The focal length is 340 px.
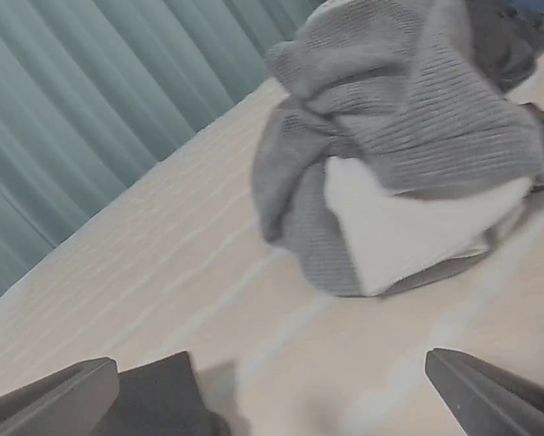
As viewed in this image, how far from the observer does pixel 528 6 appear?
0.814 feet

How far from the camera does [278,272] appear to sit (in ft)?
0.831

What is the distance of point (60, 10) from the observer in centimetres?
100.8

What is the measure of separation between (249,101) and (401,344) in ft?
2.797

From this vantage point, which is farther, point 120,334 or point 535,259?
point 120,334

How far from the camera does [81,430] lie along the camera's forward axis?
7.2cm

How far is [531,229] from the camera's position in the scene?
0.500ft

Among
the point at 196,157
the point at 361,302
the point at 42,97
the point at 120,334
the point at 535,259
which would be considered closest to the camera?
the point at 535,259

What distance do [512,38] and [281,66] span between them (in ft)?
0.699

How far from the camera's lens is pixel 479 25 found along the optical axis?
224mm

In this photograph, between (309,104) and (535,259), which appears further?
(309,104)

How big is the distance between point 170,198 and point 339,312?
0.478 metres

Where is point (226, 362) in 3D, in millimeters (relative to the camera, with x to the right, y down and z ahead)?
(-29, 95, 212)

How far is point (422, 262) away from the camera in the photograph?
6.14 inches

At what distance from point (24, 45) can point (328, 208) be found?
1428 mm

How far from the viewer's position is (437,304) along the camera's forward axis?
0.159m

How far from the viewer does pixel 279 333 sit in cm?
20.6

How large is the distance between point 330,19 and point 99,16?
1268 mm

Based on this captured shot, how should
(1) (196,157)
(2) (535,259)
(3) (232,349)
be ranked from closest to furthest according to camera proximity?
(2) (535,259) → (3) (232,349) → (1) (196,157)

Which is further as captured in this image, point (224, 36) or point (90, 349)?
point (224, 36)

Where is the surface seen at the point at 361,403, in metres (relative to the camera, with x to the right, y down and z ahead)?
(0.041, 0.085, 0.143)

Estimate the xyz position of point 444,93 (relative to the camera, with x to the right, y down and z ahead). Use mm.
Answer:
(78, -55, 136)

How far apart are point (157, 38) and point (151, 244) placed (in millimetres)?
1047
